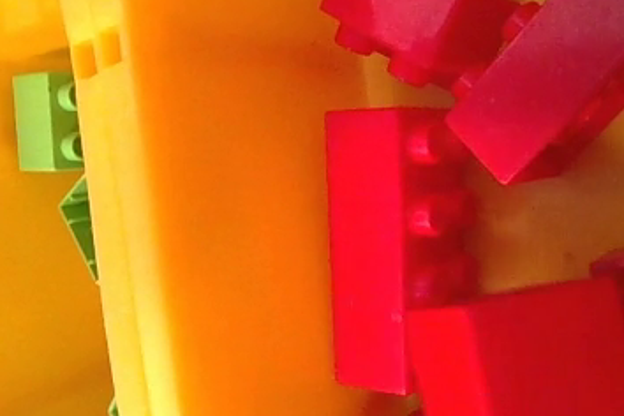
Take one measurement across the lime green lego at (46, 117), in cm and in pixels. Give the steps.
Physical size: about 3.1 cm
Endpoints: (43, 72), (51, 169)
Apparent size = sqrt((51 - 43)^2 + (169 - 72)^2) = 97 px
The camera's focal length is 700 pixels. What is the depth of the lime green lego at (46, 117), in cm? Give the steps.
Distance = focal length * physical size / apparent size = 700 * 3.1 / 97 = 22.4 cm
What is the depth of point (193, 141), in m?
0.14
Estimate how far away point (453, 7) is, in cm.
14.0
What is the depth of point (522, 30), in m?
0.13
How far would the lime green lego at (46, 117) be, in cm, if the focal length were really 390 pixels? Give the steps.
Distance = focal length * physical size / apparent size = 390 * 3.1 / 97 = 12.5 cm
